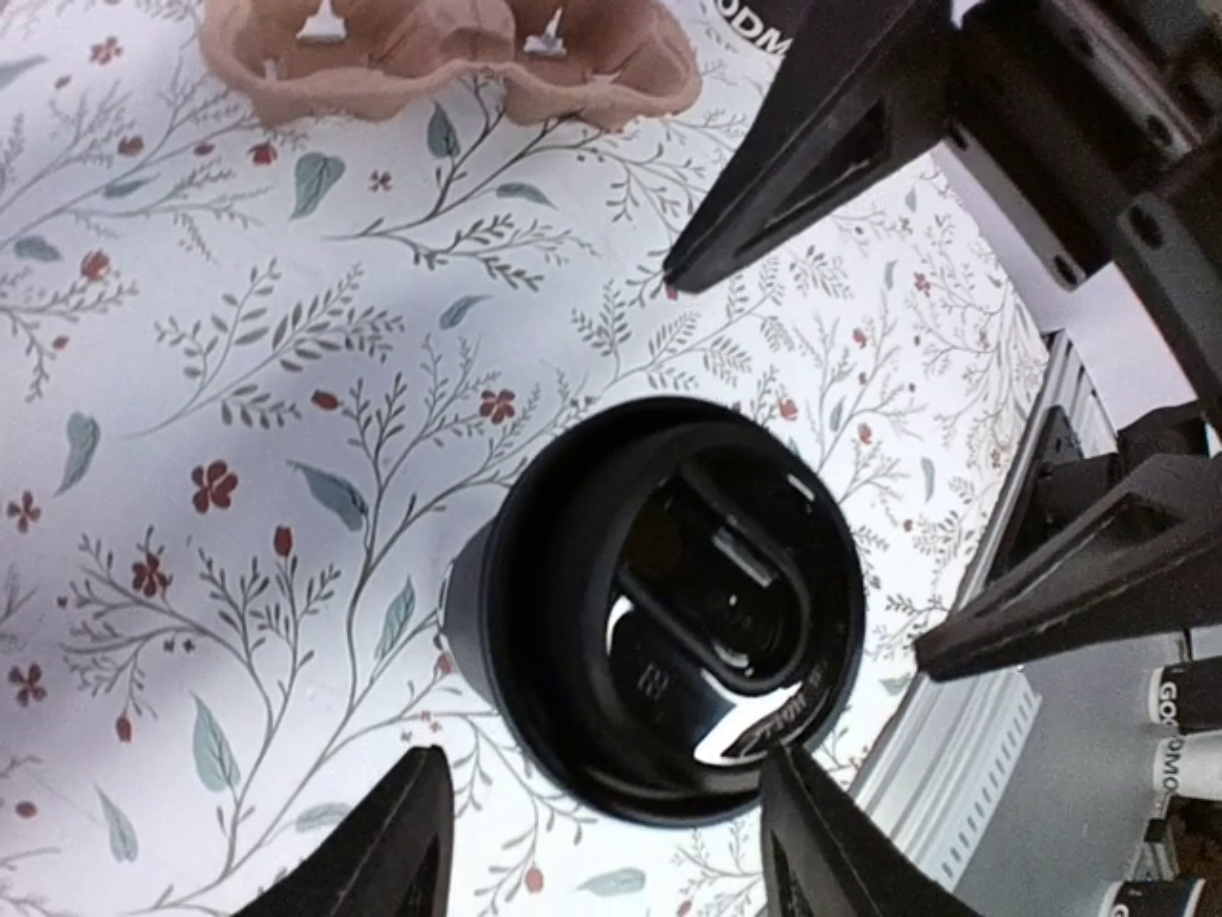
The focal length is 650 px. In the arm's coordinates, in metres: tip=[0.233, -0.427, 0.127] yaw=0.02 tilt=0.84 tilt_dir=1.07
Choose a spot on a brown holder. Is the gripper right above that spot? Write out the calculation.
Brown holder: pixel (625, 67)
Spot straight below the gripper: (572, 763)
Error right in the picture ≈ 0.066 m
Error up in the picture ≈ 0.279 m
Picture right, in the arm's axes = (cos(yaw), sin(yaw)) = (cos(0.02), sin(0.02)) = (1.000, 0.020)
Picture up, in the arm's axes = (-sin(yaw), cos(yaw)) = (-0.020, 1.000)
Move = error right × picture right + error up × picture up = 0.066 × (1.000, 0.020) + 0.279 × (-0.020, 1.000) = (0.060, 0.280) m
Goal = tip + move = (0.233, -0.427) + (0.060, 0.280) = (0.293, -0.147) m
Length of the move = √(0.060² + 0.280²) = 0.286 m
Lined up (within 0.02 m)? 0.286 ≥ 0.02, so no
